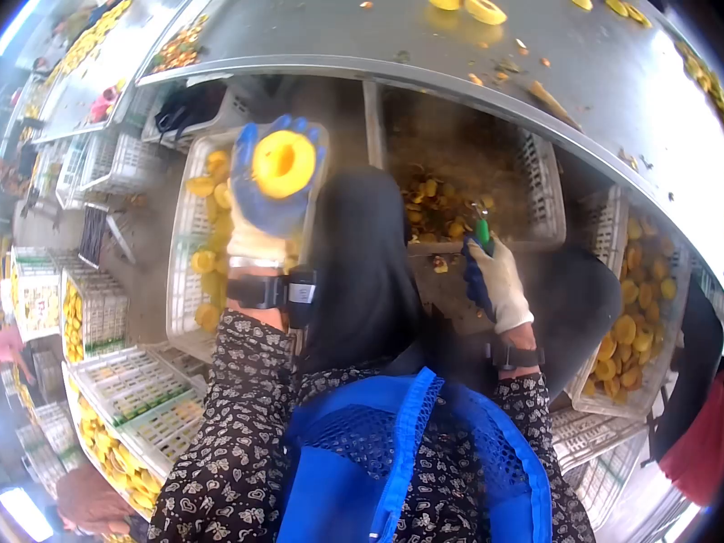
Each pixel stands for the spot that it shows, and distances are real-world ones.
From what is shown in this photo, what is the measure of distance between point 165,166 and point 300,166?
0.970 meters

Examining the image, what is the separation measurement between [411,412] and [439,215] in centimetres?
48.7

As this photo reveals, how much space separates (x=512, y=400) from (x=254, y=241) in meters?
0.345

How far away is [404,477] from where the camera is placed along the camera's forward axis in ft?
0.426

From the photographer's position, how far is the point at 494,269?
1.034 ft

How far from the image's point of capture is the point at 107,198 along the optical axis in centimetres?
95.5

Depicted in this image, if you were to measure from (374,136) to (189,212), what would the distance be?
46.4 centimetres

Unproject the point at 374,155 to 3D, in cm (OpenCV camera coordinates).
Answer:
(2.3, -20.6, 46.2)

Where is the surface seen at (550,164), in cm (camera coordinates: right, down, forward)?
(36.0, -20.5, 41.0)

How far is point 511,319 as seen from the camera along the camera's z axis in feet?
0.962

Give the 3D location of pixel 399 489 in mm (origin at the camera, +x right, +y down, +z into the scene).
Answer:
(24, 124, 121)

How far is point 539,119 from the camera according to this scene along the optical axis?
0.818 ft

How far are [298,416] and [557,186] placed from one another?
1.825ft

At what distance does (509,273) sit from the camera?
309 millimetres

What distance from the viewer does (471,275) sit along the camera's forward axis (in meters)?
0.346

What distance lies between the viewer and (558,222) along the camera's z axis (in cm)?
40.6

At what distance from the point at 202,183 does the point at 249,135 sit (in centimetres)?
42.2

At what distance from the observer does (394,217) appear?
331mm
